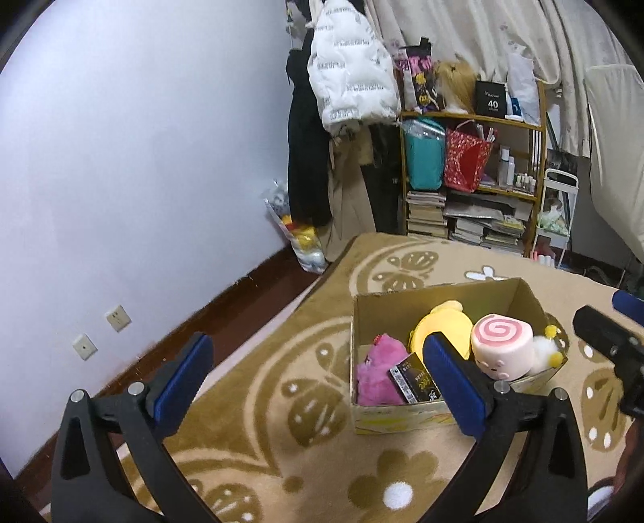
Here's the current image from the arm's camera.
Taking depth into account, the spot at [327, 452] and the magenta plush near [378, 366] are 4.9 inches apart.
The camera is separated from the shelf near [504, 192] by 33.2 inches.
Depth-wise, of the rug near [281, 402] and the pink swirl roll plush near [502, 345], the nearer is the pink swirl roll plush.
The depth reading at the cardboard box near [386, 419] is 7.7 inches.
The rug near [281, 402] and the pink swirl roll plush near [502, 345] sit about 11.2 inches from each other.
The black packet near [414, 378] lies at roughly 8.7 inches from the camera.
